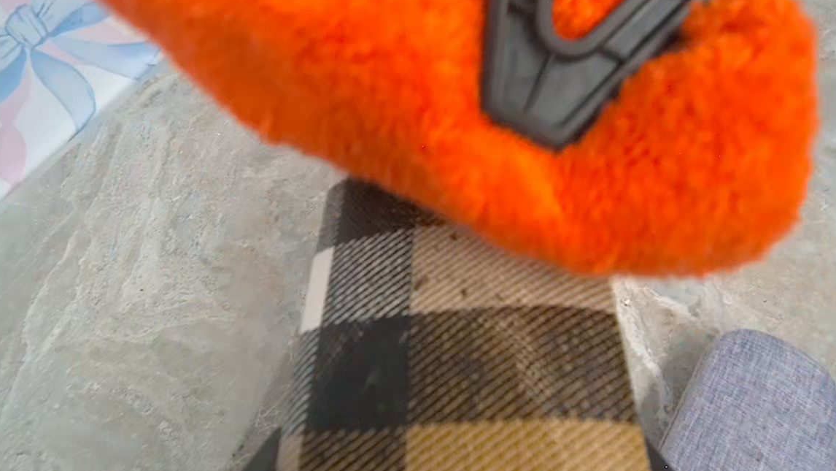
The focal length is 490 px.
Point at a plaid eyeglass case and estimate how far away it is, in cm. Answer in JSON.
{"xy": [451, 331], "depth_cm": 7.7}
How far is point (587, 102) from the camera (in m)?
0.071
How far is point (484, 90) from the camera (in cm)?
7.3
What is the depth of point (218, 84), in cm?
8.0
